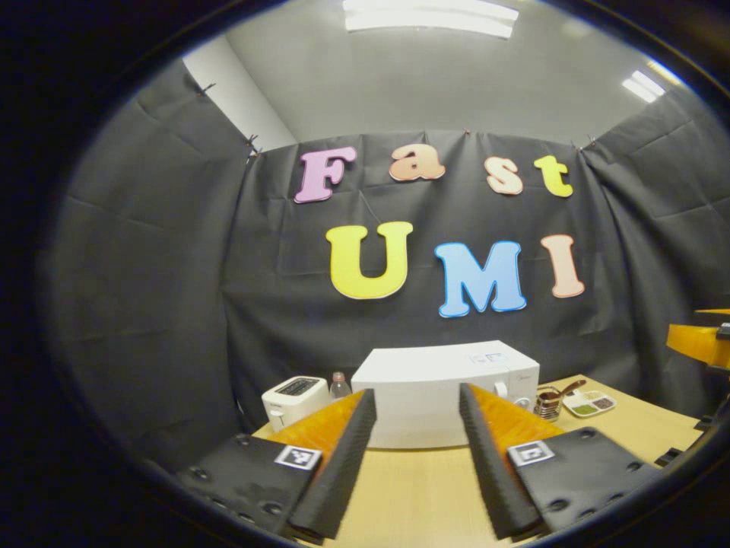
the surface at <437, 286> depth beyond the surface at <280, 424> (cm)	37
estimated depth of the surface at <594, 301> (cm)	72
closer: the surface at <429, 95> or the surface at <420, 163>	surface at <420, 163>
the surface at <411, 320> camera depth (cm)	88
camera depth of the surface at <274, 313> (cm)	94
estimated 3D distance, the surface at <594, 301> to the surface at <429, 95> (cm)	250
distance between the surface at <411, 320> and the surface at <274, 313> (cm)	55
